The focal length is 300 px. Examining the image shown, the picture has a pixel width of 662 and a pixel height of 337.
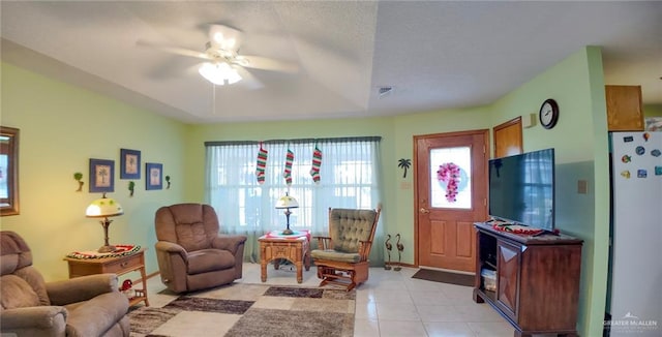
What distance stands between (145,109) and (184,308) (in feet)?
8.79

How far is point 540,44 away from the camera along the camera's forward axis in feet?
7.59

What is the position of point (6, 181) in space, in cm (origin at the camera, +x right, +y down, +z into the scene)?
(-267, 11, 248)

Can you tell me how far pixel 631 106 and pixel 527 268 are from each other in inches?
61.4

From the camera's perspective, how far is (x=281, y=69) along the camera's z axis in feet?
11.3

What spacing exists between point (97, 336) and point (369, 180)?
358 cm

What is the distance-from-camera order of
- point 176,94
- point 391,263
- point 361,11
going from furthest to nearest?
point 391,263
point 176,94
point 361,11

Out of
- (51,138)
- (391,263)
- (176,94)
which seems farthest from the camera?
(391,263)

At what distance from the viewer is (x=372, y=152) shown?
4.70 metres

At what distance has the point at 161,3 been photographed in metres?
2.21

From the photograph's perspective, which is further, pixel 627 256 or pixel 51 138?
pixel 51 138

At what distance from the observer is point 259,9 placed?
7.41ft

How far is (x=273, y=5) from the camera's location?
2137 millimetres

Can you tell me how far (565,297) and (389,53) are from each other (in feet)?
7.74

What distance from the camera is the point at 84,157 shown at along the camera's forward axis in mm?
3234

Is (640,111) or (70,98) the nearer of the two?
(640,111)

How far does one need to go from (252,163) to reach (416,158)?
2603 millimetres

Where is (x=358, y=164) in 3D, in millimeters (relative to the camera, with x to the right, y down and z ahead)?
(431, -57, 4738)

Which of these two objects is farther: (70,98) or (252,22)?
(70,98)

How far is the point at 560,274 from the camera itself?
2.34 m

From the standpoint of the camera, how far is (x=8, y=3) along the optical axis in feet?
6.57

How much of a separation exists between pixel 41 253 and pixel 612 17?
4880 millimetres

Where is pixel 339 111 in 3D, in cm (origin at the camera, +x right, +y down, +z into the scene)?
(13, -83, 435)
